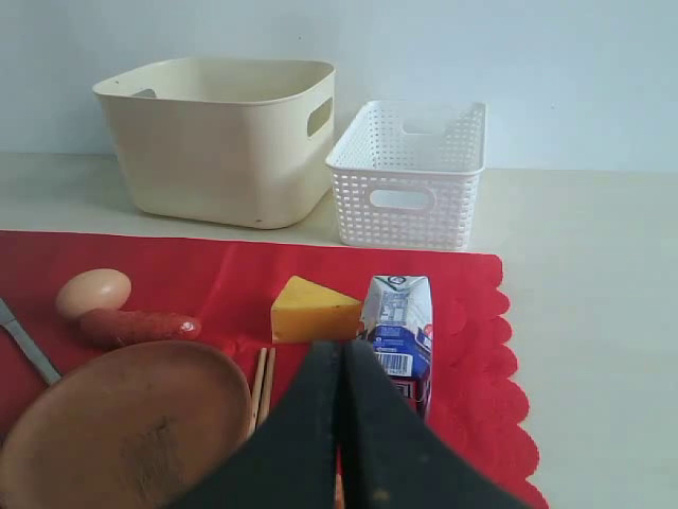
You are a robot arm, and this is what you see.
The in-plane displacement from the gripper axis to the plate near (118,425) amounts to 0.139 metres to the left and 0.159 metres down.
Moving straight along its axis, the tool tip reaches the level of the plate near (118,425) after 0.173 metres.
